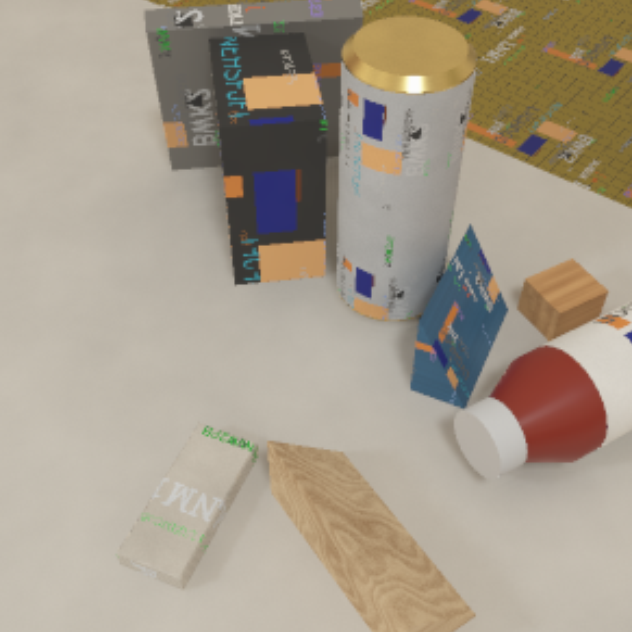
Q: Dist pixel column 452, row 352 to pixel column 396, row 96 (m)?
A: 0.116
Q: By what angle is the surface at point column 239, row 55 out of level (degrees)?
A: 0
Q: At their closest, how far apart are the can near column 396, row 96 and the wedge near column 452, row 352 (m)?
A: 0.007
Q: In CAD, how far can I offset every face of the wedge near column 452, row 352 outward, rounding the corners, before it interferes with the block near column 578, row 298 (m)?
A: 0.004
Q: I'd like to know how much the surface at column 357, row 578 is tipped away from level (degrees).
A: 89
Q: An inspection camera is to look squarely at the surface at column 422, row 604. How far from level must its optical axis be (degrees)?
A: 44
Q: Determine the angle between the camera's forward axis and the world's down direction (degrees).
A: 43
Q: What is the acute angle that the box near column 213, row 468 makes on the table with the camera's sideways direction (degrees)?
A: 67
